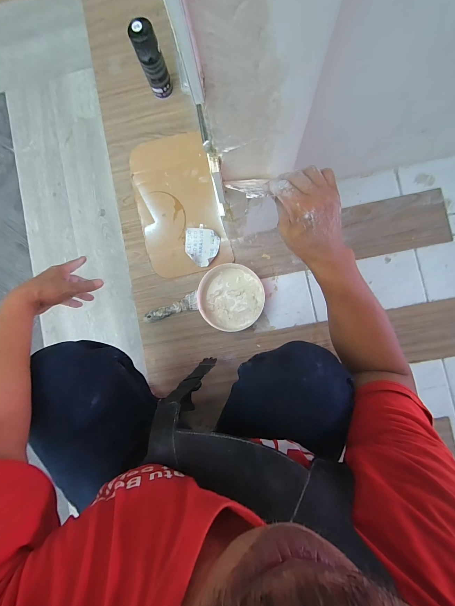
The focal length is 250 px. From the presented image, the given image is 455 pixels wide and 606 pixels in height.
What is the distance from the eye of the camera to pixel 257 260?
2.342 feet

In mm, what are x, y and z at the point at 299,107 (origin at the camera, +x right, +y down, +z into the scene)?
(81, -221, 276)

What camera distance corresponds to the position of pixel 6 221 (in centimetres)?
78.0

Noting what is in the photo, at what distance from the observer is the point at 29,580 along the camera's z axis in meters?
0.171

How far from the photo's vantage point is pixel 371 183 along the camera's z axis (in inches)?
26.85

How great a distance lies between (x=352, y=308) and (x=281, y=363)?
0.135 meters

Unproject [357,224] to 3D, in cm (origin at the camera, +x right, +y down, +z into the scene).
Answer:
(36.1, -22.1, 68.5)

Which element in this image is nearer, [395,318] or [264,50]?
[264,50]

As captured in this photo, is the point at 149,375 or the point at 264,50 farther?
the point at 149,375

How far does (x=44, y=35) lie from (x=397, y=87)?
3.407 feet

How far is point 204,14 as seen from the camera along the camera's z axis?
17.3cm

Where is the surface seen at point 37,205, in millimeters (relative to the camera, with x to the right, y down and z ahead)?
(-587, -303, 770)

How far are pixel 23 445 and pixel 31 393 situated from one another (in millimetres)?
63

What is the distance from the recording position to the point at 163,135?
735 millimetres

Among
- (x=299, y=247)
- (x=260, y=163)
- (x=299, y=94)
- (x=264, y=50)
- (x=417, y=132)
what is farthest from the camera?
(x=417, y=132)

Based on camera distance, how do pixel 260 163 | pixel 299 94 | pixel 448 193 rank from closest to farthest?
pixel 299 94 < pixel 260 163 < pixel 448 193

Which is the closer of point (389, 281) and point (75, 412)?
point (75, 412)

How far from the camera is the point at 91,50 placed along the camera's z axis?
2.475 ft

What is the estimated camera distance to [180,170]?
0.728 m

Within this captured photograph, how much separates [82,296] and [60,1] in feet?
3.294

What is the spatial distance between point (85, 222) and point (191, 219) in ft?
1.082

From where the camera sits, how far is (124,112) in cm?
75.4

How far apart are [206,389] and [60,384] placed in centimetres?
41.7
